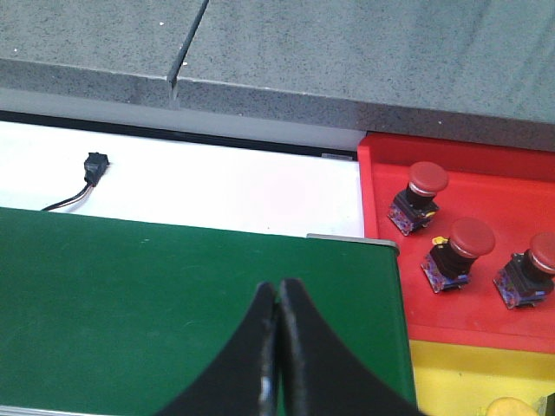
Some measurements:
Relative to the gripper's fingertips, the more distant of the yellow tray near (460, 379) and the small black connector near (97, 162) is the small black connector.
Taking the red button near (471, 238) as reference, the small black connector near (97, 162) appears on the left side in the photo.
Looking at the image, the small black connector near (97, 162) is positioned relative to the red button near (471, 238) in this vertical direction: up.
